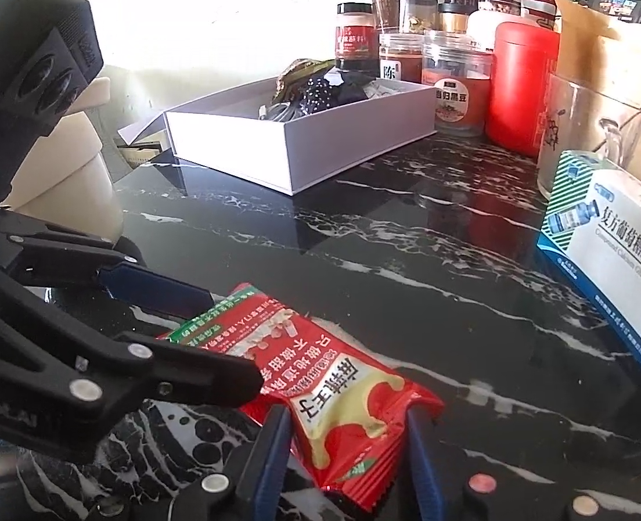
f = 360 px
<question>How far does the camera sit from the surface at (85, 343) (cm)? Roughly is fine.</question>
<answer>About 8 cm.</answer>
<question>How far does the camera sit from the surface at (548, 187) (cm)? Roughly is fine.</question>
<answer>About 25 cm.</answer>
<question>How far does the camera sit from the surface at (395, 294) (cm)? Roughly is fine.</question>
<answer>About 18 cm.</answer>
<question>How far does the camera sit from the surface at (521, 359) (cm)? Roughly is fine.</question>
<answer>About 14 cm.</answer>
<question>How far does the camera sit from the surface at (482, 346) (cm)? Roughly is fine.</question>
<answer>About 15 cm.</answer>
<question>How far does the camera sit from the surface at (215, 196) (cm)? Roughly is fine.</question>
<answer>About 30 cm.</answer>
